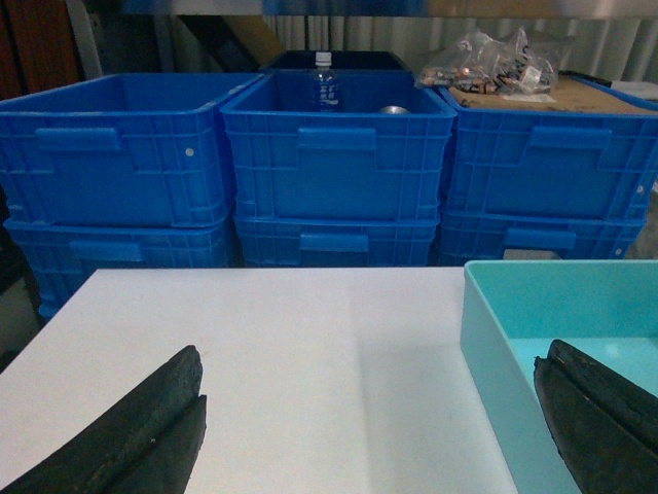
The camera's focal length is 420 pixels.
> Which is closer to the camera if you compare the point at <302, 86> and the point at <219, 45>?
[1] the point at <219, 45> [2] the point at <302, 86>
[2]
> Which is closer to the camera if you compare the point at <466, 377> and the point at <387, 294>?
[1] the point at <466, 377> [2] the point at <387, 294>
[1]
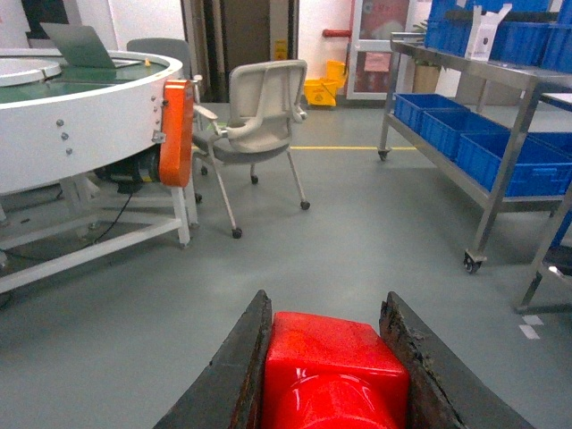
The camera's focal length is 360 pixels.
> Which is closer to the camera if you compare the point at <134, 140> and the point at <130, 239>?
[1] the point at <130, 239> [2] the point at <134, 140>
[2]
> Which is closer to the camera if you compare the point at <59, 267> and the point at <415, 412>?
[1] the point at <59, 267> [2] the point at <415, 412>
[2]
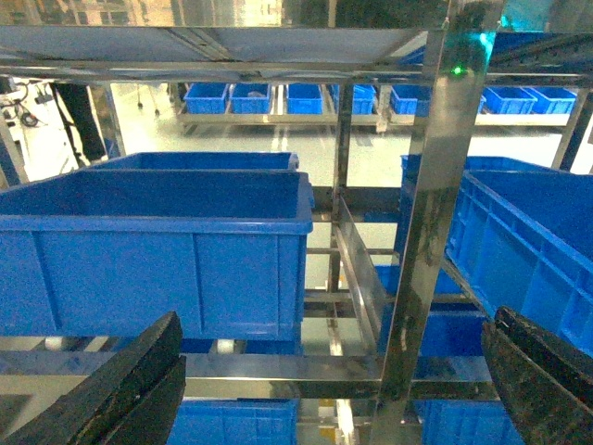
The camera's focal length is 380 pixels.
> Which is closer to the camera if you compare the point at <565, 283> and the point at <411, 23>?
[1] the point at <565, 283> [2] the point at <411, 23>
[2]
> Which is closer to the camera if you compare the point at <110, 161> and the point at <541, 362>?
[1] the point at <541, 362> [2] the point at <110, 161>
[1]
